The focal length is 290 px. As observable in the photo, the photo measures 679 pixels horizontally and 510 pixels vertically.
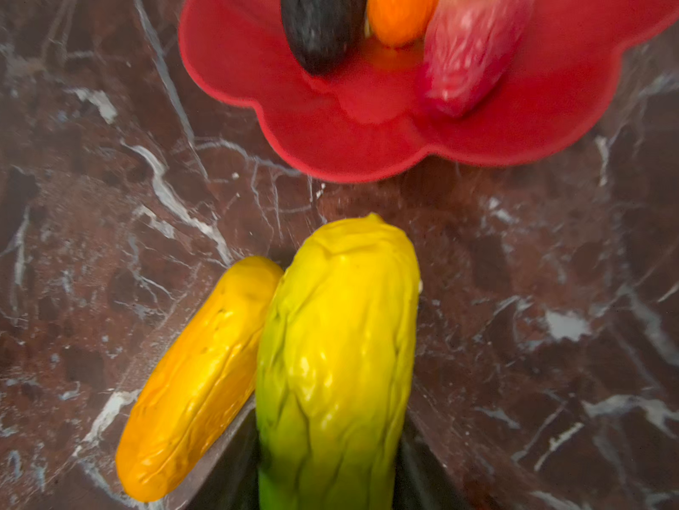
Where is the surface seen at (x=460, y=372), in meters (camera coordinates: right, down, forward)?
(0.065, 0.060, 0.160)

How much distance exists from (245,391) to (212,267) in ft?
0.251

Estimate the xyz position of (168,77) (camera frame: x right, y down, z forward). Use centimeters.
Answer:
(-13.0, -12.6, 21.1)

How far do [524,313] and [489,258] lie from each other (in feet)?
0.106

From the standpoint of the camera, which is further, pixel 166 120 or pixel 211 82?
pixel 166 120

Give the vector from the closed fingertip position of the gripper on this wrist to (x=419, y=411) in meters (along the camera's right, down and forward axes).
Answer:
(0.049, 0.028, 0.064)

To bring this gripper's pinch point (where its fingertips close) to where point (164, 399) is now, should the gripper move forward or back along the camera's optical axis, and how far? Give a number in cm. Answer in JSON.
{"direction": "forward", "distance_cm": 3.4}

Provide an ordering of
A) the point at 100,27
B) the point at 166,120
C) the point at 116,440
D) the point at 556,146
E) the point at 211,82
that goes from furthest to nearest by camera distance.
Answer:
the point at 100,27, the point at 166,120, the point at 116,440, the point at 211,82, the point at 556,146

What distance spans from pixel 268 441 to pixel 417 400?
0.364 feet

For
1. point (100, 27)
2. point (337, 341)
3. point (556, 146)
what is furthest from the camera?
point (100, 27)

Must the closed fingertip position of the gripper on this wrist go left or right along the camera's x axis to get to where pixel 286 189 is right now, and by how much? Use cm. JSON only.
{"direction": "left", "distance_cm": 2.9}

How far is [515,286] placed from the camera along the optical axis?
16.5 cm

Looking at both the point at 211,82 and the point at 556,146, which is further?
the point at 211,82

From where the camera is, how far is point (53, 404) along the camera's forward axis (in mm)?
175

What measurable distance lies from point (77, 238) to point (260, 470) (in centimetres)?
21.8

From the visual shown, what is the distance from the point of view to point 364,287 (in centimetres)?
7.2

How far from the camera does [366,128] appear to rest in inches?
7.19

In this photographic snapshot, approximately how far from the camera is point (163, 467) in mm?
126

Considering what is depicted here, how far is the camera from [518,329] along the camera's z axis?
6.36 inches

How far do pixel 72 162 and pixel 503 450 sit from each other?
33.2 cm

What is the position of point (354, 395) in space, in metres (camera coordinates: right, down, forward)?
(0.003, 0.031, 0.067)

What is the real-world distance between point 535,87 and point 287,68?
0.146 meters

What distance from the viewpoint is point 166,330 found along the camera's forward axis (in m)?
0.178

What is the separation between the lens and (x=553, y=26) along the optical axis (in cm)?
16.8

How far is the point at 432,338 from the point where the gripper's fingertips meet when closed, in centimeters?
9.1

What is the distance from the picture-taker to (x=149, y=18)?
22.3 centimetres

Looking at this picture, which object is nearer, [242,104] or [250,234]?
[242,104]
